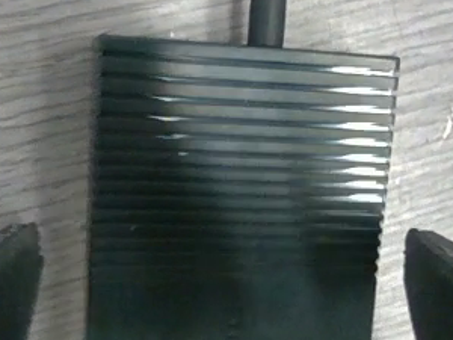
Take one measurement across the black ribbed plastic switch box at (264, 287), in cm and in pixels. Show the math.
Actual size ≈ 6.1 cm
Opposite edges: (90, 278), (373, 294)
Size in pixels = sqrt((373 - 90)^2 + (294 - 278)^2) = 283 px
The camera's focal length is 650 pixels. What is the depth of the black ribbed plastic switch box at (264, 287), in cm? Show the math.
Depth = focal length * actual size / size in pixels = 650 * 6.1 / 283 = 14.0 cm
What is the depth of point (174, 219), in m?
0.132
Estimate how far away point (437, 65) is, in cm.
17.4
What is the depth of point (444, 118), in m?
0.177
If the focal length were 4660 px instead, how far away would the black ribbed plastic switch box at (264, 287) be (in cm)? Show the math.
Depth = focal length * actual size / size in pixels = 4660 * 6.1 / 283 = 100.4 cm
